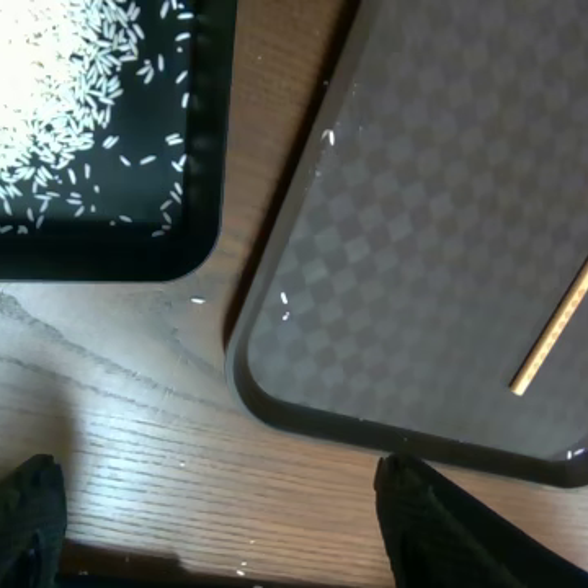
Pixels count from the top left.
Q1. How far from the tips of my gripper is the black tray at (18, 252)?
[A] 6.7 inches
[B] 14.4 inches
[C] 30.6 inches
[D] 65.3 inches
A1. A

